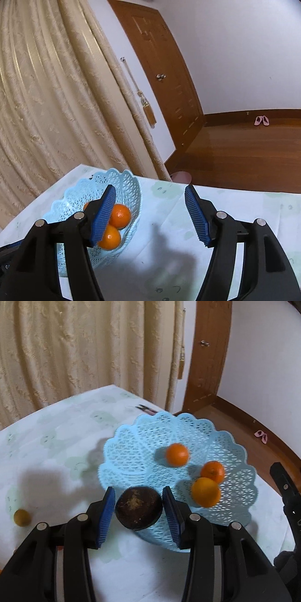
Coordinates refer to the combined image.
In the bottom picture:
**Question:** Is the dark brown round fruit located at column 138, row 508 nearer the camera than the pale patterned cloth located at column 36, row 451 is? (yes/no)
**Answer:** yes

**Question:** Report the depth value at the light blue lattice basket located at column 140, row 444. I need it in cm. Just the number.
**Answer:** 22.9

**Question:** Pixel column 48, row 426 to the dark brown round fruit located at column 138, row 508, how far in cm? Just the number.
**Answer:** 32.4

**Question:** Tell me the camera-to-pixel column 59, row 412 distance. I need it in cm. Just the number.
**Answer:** 32.5

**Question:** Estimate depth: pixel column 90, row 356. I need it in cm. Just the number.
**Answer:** 53.6

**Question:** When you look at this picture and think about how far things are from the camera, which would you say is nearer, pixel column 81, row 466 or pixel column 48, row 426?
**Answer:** pixel column 81, row 466

